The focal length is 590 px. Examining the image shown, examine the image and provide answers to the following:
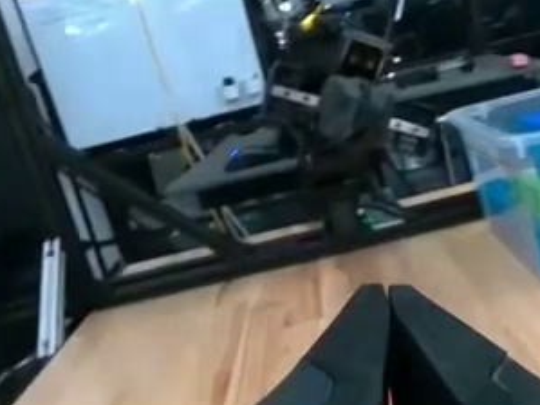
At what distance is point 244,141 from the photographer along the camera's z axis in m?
1.550

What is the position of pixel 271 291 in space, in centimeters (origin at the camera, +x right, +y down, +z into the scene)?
(0.4, 10.7, 70.7)

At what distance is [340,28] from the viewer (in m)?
0.626

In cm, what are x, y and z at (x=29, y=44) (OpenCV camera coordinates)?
(-133.1, -88.4, 345.1)

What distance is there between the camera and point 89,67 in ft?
11.330

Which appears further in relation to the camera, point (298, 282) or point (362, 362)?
point (298, 282)

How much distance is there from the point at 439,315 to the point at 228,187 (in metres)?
1.118

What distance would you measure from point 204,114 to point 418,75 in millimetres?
2392

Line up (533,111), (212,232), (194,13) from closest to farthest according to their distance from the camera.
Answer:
(533,111) → (212,232) → (194,13)

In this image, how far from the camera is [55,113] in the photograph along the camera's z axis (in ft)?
11.543

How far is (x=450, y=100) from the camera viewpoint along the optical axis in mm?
1081

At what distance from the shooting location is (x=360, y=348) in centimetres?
7.7

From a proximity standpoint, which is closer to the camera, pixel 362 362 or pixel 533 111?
pixel 362 362

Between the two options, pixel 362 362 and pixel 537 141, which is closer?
pixel 362 362

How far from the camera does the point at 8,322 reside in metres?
0.801

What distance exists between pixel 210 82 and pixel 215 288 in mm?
2790

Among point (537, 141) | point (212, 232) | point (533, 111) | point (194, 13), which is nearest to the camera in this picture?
point (537, 141)

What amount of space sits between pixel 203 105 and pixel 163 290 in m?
2.749

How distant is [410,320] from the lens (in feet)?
0.283

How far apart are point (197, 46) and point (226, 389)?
3.087m

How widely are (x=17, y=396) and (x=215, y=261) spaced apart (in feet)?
0.955

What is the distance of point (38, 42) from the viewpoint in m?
3.449

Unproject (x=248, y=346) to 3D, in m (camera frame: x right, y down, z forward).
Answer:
(-0.020, 0.141, 0.582)
